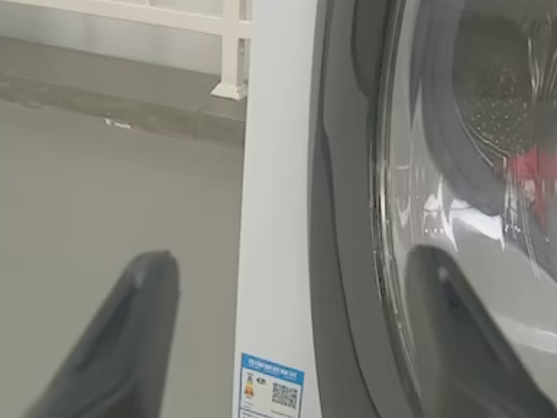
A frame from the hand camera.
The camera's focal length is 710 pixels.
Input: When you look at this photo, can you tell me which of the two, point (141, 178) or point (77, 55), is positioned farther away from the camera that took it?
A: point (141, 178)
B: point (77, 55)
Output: B: point (77, 55)
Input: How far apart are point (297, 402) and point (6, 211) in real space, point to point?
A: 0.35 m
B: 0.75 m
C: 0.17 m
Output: B: 0.75 m
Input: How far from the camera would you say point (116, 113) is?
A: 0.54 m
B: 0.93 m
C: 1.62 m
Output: C: 1.62 m
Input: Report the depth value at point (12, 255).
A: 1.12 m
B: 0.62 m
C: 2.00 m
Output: A: 1.12 m
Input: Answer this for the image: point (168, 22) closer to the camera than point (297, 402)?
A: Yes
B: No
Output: B: No
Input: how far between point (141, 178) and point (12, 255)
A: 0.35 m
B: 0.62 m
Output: A: 0.35 m
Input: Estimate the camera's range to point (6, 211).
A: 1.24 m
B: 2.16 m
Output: A: 1.24 m
